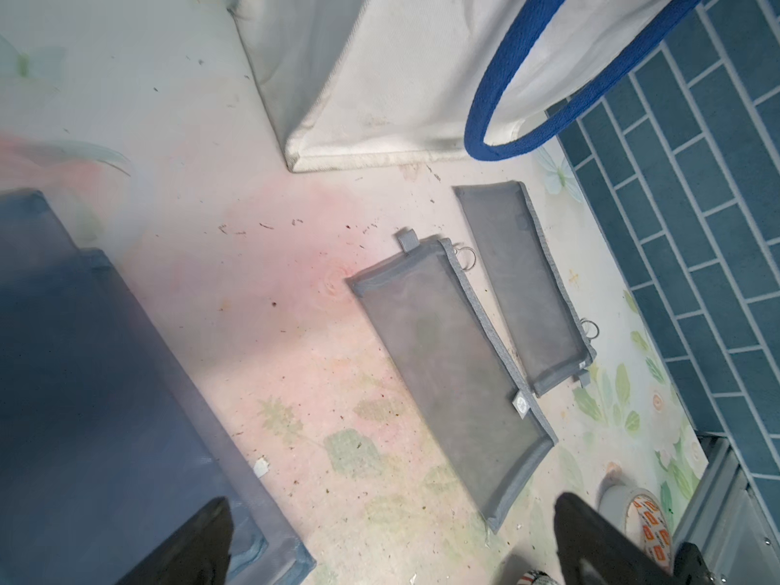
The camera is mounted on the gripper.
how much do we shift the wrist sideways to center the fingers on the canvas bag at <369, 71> 0.016 m left, roughly.
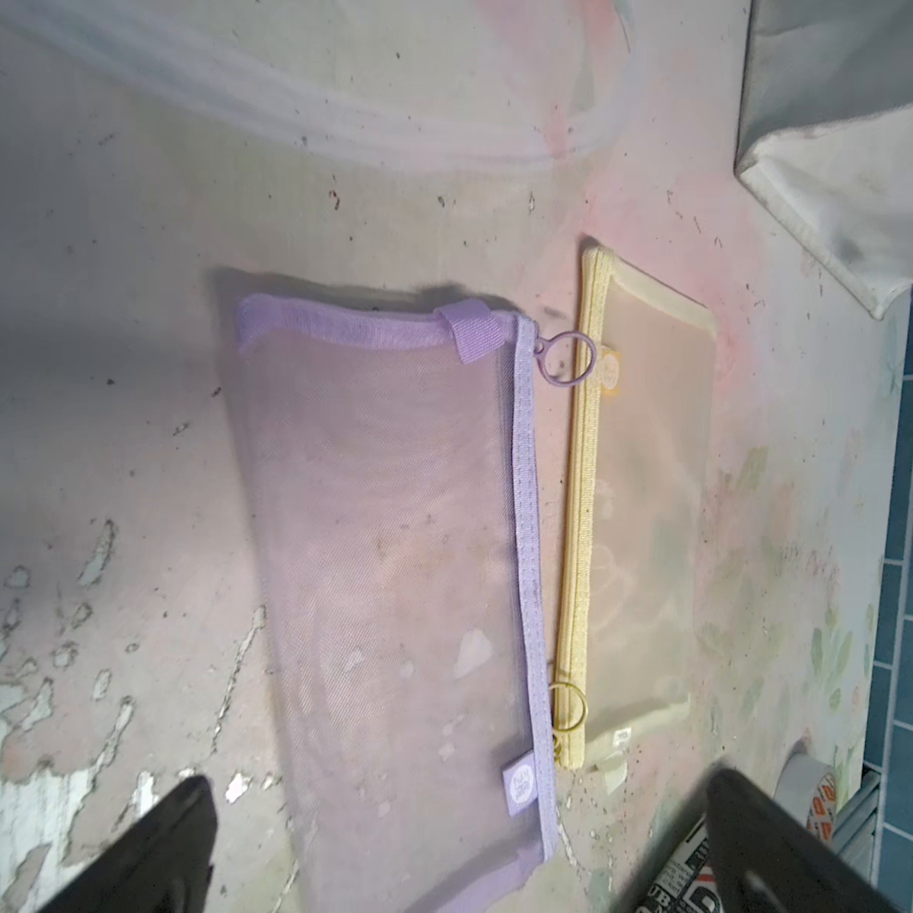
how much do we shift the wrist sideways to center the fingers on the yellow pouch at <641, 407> 0.095 m right, roughly.
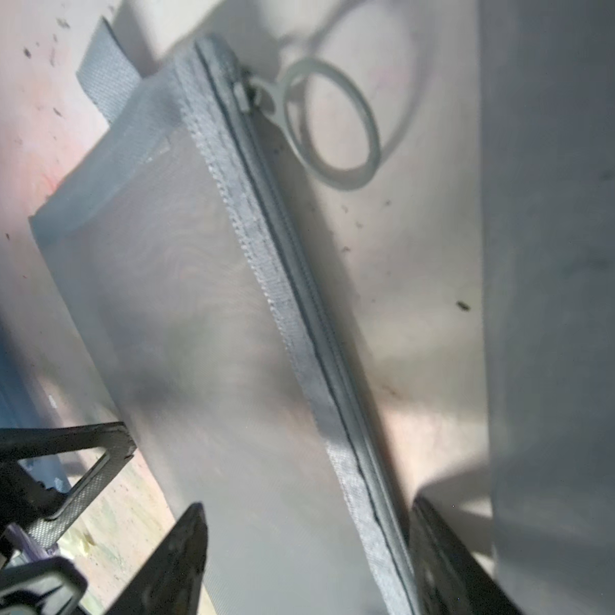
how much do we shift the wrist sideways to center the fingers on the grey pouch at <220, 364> 0.027 m left, roughly.
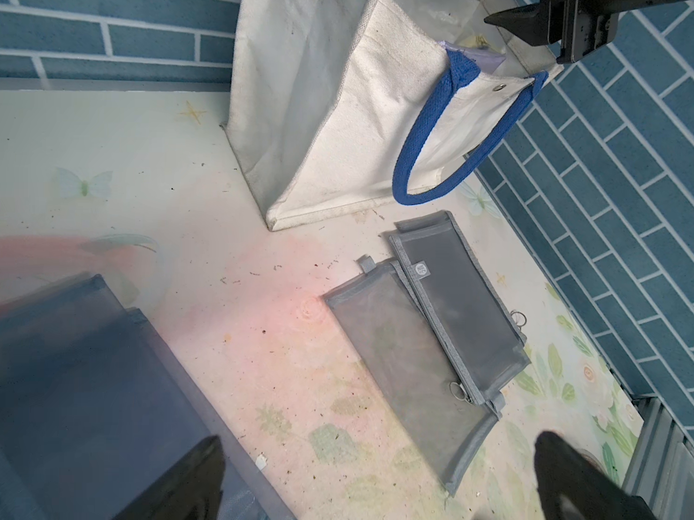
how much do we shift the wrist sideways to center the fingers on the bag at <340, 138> 0.036 m left, roughly.
